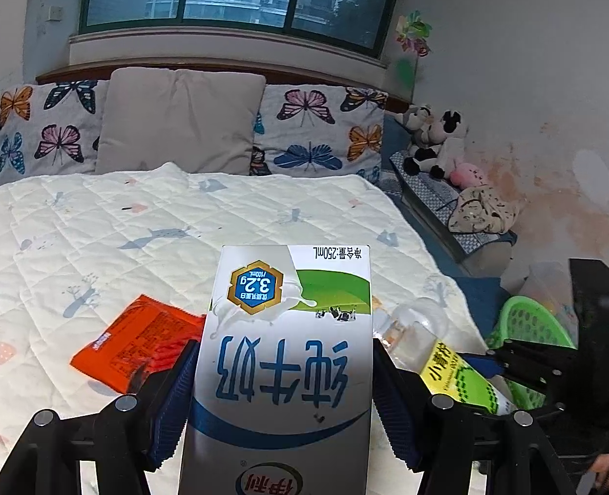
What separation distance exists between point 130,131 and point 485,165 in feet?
4.656

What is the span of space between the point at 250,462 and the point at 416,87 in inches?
72.94

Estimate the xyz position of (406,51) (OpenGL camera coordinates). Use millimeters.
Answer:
(518, 976, -1200)

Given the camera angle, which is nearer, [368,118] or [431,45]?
[368,118]

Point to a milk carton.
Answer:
[282,375]

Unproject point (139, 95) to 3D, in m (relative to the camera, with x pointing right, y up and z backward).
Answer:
(-0.562, 0.549, -0.842)

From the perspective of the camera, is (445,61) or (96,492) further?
(445,61)

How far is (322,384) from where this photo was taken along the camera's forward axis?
0.090m

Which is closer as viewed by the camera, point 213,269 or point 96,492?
point 96,492

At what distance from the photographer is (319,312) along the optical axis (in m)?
0.104

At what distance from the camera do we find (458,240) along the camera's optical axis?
39.59 inches

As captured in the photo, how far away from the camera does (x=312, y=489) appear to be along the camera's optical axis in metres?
0.069

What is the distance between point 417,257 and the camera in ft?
1.435

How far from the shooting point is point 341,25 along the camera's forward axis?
5.291 ft

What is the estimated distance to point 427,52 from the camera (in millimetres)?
1164

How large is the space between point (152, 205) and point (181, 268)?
0.139 meters

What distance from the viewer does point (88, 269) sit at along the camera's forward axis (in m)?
0.270

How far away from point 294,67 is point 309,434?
6.340 feet
